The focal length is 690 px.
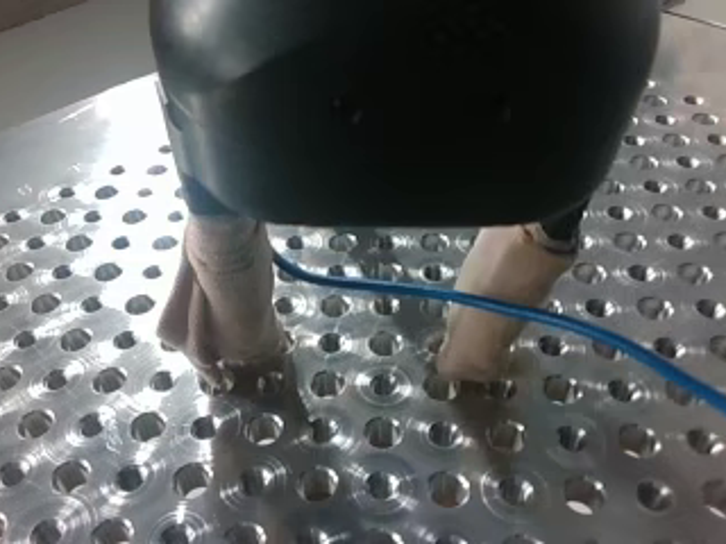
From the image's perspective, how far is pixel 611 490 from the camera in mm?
148

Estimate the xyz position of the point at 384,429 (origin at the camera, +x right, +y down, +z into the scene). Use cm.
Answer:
(0.5, 3.7, 16.2)

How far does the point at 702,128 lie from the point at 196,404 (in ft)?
0.666

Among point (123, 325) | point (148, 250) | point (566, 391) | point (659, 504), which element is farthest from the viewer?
point (148, 250)

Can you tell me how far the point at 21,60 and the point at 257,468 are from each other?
0.270 m

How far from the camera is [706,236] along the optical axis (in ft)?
0.690

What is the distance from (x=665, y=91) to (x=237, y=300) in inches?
8.30

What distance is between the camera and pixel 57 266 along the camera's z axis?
0.211 m

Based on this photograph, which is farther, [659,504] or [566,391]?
[566,391]

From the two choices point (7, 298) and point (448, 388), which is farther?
point (7, 298)

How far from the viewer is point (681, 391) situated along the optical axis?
16.7 cm

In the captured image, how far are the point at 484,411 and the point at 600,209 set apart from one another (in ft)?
0.297

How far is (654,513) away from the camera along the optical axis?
14.4 cm

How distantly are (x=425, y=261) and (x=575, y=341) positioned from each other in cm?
4.9

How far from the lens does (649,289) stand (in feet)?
0.637

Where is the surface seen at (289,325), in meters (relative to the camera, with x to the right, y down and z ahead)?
(-0.020, 0.015, 0.188)

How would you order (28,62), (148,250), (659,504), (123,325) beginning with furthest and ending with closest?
1. (28,62)
2. (148,250)
3. (123,325)
4. (659,504)

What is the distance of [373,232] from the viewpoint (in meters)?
0.219

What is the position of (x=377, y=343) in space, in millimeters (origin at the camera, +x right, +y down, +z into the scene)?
(4, 19, 183)

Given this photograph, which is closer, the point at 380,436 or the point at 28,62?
the point at 380,436

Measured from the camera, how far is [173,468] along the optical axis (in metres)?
0.155

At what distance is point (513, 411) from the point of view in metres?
0.164

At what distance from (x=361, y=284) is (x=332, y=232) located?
31mm
